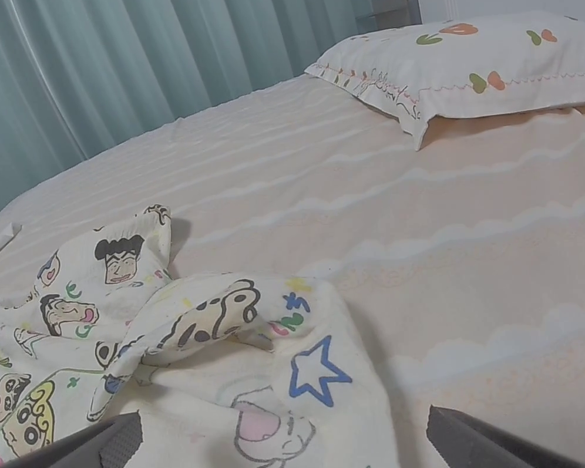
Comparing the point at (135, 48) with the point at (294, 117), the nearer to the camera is the point at (294, 117).
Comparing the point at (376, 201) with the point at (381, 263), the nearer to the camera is the point at (381, 263).
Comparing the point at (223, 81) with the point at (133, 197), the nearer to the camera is the point at (133, 197).
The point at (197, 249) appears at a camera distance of 0.241m.
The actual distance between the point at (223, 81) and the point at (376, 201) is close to 1.325m.
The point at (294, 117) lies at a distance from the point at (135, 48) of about 1.157m.
